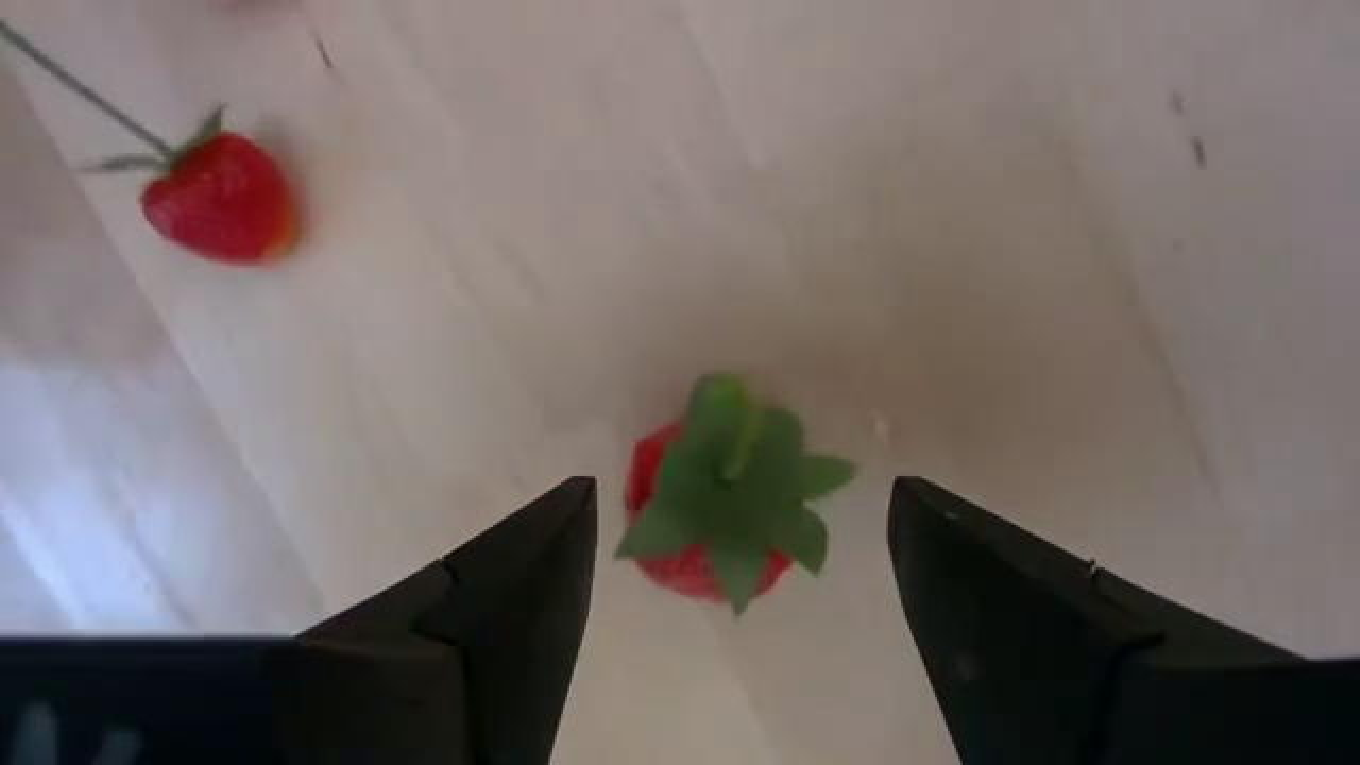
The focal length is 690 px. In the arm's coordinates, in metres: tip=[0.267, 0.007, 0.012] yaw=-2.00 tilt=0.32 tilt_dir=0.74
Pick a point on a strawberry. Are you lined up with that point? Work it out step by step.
Strawberry: at (719, 504)
Going straight down, the gripper lands at: (759, 492)
Offset right in the picture ≈ -0.007 m
Offset up in the picture ≈ -0.002 m
Picture right, in the arm's axes = (cos(yaw), sin(yaw)) = (cos(-2.00), sin(-2.00)) = (-0.416, -0.909)
Picture up, in the arm's axes = (-sin(yaw), cos(yaw)) = (0.909, -0.416)
Move = offset right × picture right + offset up × picture up = -0.007 × (-0.416, -0.909) + (-0.002) × (0.909, -0.416) = (0.001, 0.007) m
New position = tip + move = (0.267, 0.007) + (0.001, 0.007) = (0.268, 0.014) m
Length of the move = √(0.001² + 0.007²) = 0.007 m
Lined up (within 0.02 m)? 0.007 < 0.02, so yes
